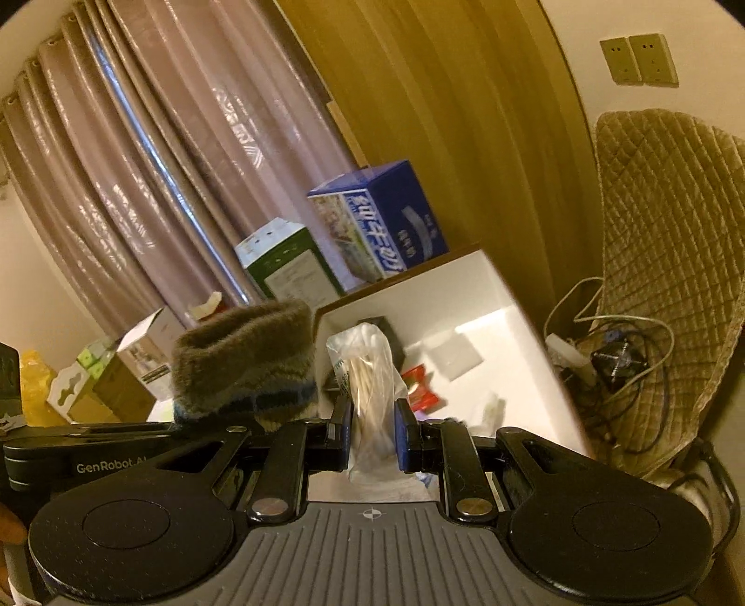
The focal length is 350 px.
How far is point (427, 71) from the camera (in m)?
0.53
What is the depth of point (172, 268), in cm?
151.7
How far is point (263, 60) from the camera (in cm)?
108.6
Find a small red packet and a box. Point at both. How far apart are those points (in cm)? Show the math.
Small red packet: at (423, 398), depth ≈ 40.3 cm
Box: at (283, 259), depth ≈ 55.9 cm
Gap across the image ≈ 28.3 cm
Depth gap = 55.9 − 40.3 = 15.6 cm
Distance = √(gap across the image² + depth gap²) = √(28.3² + 15.6²) = 32.3 cm
